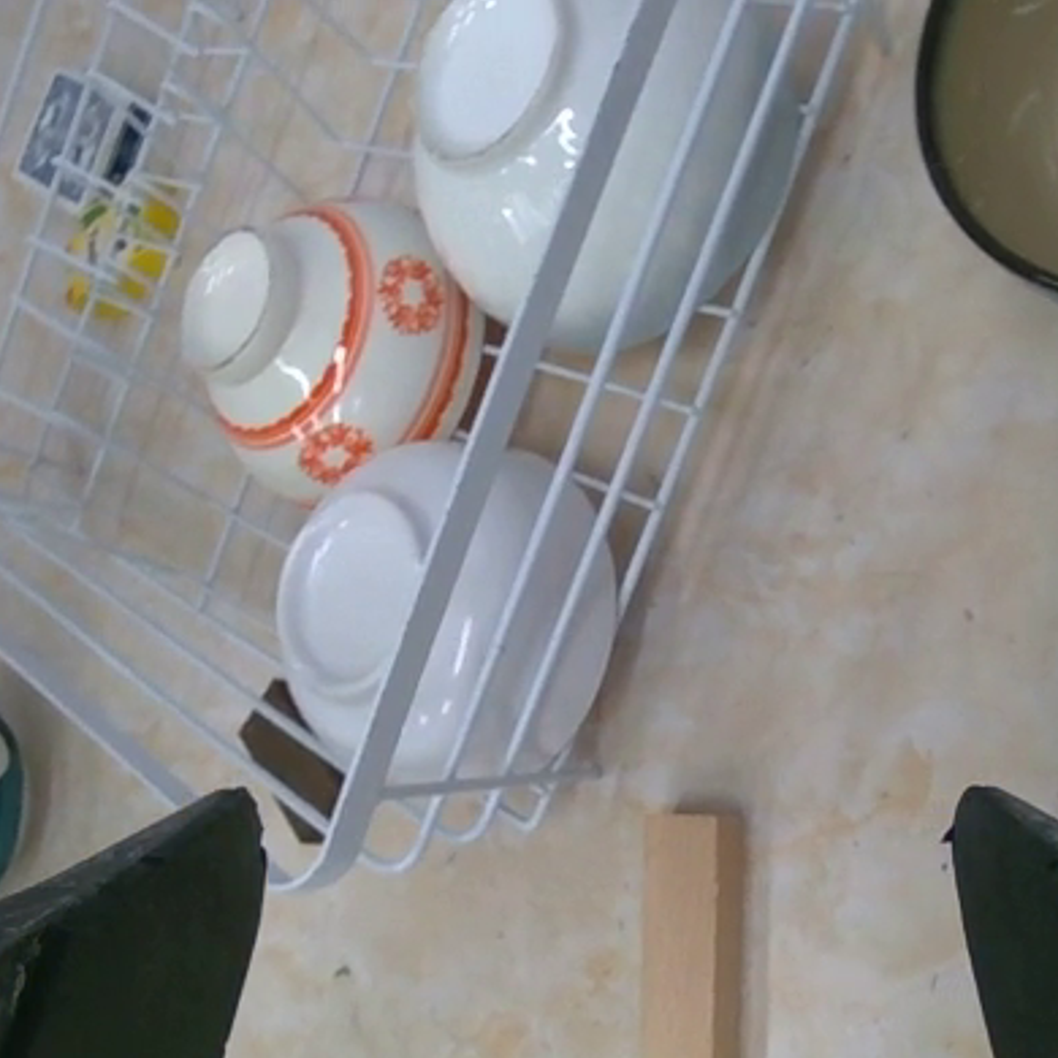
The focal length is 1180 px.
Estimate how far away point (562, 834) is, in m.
0.373
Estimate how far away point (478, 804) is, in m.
0.395
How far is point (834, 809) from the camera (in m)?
0.320
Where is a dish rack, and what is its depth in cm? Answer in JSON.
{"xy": [9, 451], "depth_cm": 62.2}
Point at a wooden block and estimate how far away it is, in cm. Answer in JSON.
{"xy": [698, 869], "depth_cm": 32.5}
